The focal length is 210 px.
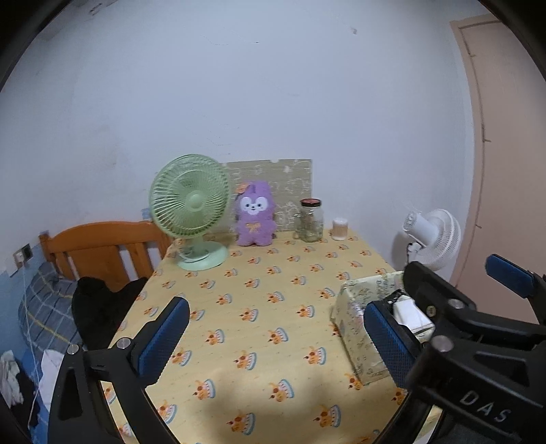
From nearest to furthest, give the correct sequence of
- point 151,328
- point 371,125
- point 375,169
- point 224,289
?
point 151,328, point 224,289, point 371,125, point 375,169

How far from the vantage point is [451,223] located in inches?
25.10

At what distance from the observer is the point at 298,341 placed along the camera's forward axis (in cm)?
34.7

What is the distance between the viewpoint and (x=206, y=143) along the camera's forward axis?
2.211ft

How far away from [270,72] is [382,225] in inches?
31.62

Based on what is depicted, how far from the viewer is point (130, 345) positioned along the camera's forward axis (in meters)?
0.064

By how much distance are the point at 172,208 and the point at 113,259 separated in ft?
1.971

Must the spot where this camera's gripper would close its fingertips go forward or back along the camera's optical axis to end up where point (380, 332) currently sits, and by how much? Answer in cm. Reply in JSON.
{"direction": "back", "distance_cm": 4.2}

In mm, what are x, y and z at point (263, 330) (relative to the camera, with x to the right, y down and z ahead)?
(-23, 174, 378)

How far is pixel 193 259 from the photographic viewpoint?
601 millimetres

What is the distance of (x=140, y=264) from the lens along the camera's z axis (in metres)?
0.786

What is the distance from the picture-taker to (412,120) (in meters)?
0.695

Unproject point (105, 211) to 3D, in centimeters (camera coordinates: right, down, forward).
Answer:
(-74.3, -12.2, 69.5)

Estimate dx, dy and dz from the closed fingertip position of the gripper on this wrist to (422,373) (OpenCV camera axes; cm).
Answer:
(4.6, 0.7, -8.7)

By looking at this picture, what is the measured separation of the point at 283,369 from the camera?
0.961ft

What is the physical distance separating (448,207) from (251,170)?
1.079 meters

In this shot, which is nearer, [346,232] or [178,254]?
[178,254]

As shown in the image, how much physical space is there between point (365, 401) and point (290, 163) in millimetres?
739

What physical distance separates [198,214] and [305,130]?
0.496 metres

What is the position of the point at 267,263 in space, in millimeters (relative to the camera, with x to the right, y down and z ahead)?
(-23, 72, 611)

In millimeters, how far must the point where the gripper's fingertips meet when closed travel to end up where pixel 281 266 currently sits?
462

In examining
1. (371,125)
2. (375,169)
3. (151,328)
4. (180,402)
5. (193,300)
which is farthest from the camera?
(375,169)

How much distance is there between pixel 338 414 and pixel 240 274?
0.429 meters

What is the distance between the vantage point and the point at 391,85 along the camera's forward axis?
2.049ft

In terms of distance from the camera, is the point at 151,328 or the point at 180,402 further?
the point at 180,402

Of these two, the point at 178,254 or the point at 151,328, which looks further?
the point at 178,254

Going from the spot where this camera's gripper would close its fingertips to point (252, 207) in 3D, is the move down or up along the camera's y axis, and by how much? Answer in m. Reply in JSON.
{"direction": "up", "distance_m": 0.142}
